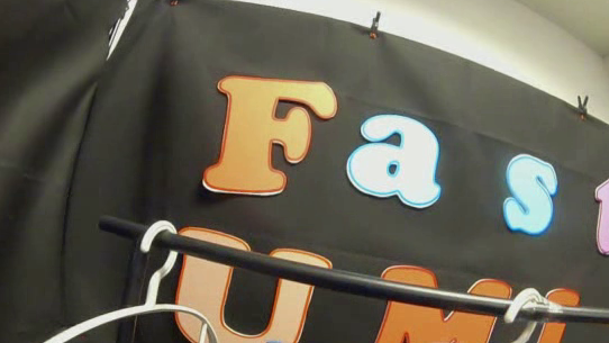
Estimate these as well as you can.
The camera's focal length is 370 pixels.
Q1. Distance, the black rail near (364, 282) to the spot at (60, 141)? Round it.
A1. 29 inches

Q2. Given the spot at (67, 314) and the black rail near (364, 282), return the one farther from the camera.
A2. The spot at (67, 314)

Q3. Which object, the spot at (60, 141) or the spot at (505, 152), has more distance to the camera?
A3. The spot at (505, 152)

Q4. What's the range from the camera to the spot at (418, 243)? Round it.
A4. 28 inches

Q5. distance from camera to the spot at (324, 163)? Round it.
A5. 30 inches

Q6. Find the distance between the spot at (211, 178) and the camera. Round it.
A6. 29 inches

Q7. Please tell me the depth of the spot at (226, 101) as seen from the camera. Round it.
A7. 31 inches

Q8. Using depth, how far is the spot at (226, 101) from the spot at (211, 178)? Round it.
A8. 8 inches

